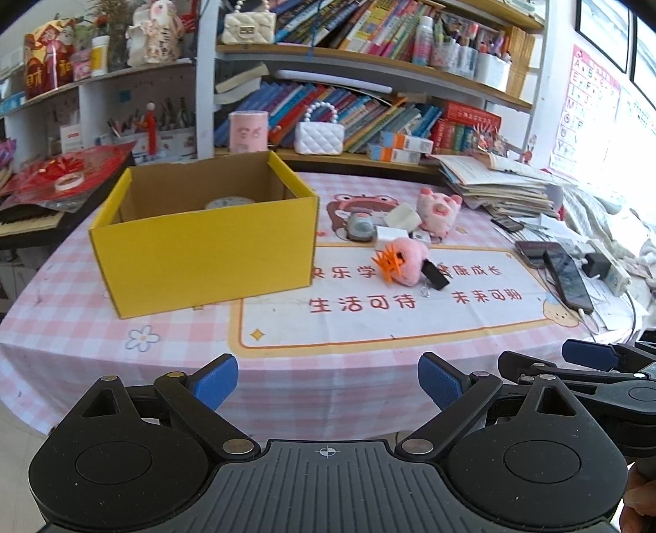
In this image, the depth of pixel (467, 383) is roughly 9.8 centimeters.
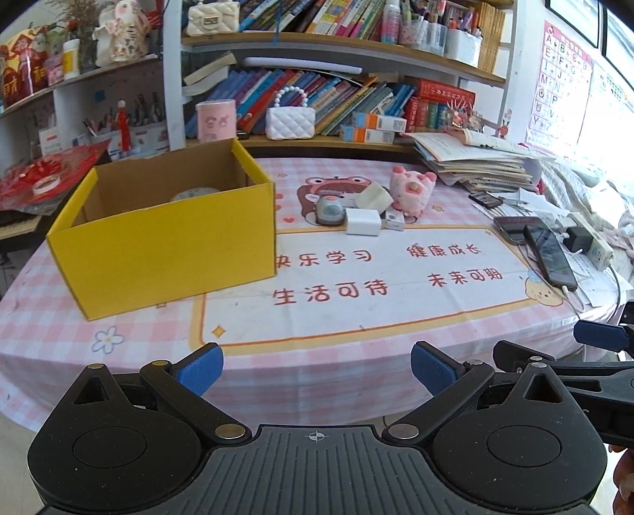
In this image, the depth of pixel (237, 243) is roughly 29.8 centimeters.
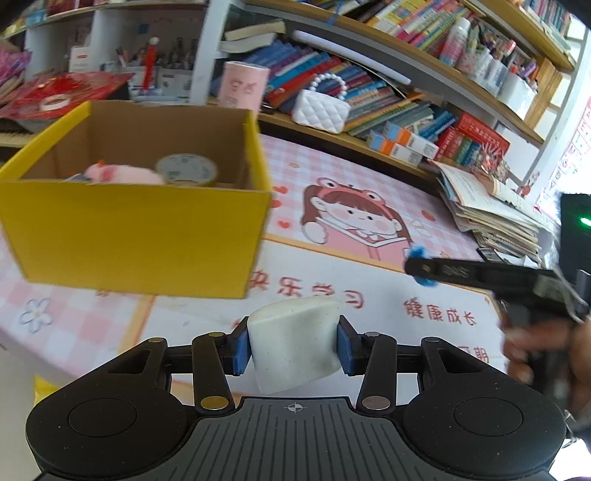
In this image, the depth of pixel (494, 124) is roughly 74.8 centimeters.
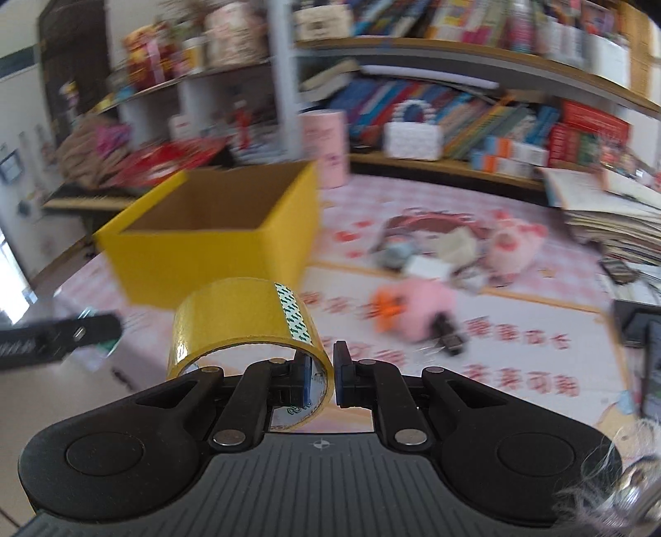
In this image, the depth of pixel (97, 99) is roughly 123.6 centimeters.
